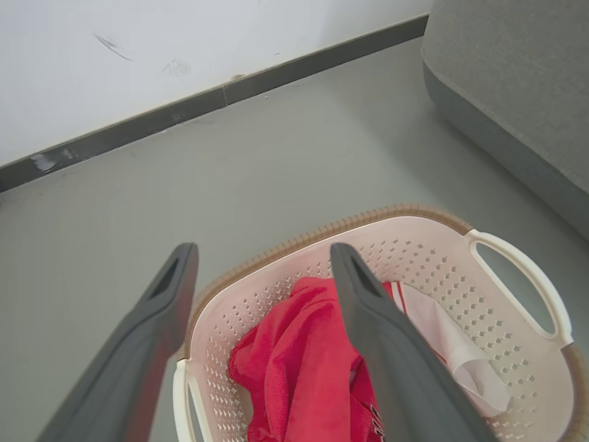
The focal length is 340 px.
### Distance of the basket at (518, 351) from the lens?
30.8 cm, roughly.

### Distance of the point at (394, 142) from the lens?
66.0 cm, roughly.

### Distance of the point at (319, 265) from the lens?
38.8 cm, roughly.

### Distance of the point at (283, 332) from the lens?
29.1 cm, roughly.

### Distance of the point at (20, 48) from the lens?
48.0 cm, roughly.

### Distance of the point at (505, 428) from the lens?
28.4 cm, roughly.

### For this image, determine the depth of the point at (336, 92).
74.2 cm.

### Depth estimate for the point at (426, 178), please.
Roughly 61.0 cm from the viewpoint.

